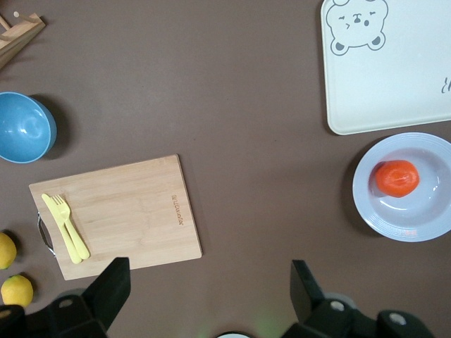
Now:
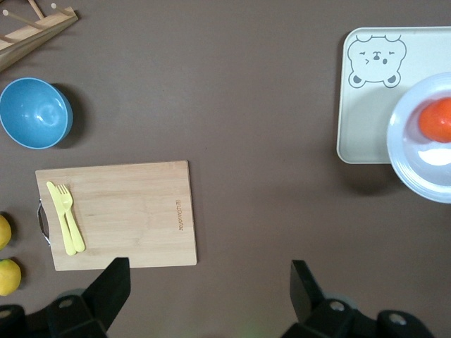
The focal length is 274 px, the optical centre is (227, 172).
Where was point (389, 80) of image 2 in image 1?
[373, 42]
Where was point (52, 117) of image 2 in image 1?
[36, 129]
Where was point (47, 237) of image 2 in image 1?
[51, 249]
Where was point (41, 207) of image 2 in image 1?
[40, 220]
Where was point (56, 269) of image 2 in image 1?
[65, 278]
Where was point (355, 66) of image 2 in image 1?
[336, 32]
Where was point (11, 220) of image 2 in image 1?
[14, 236]
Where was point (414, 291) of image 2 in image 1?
[425, 256]
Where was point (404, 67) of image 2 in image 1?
[387, 27]
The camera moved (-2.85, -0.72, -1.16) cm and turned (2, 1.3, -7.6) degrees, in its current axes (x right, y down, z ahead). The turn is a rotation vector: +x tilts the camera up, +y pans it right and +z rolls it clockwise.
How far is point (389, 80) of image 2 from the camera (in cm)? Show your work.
Match in image 1: (373, 42)
Lens distortion: small
With the camera's turn undone = (373, 42) rotated by (-2, -1.3, 7.6) degrees = (378, 74)
Parallax in x = 378 - 389 = -11 px
Pixels from centre = 378 - 227 = 151 px
Depth = (focal length * move right - pixels from centre * move ahead) / parallax = (274 * (-2.85) - 151 * (-1.16)) / (-11) = (-780.9 - (-175.16)) / (-11) = -605.74 / (-11) = 55.1 cm
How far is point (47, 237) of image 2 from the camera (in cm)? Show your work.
Match in image 1: (51, 249)
Lens distortion: small
With the camera's turn undone = (51, 249) rotated by (-2, -1.3, 7.6) degrees = (31, 236)
Parallax in x = 31 - 47 = -16 px
Pixels from centre = 31 - 227 = -196 px
Depth = (focal length * move right - pixels from centre * move ahead) / parallax = (274 * (-2.85) - (-196) * (-1.16)) / (-16) = (-780.9 - 227.36) / (-16) = -1008.26 / (-16) = 63.0 cm
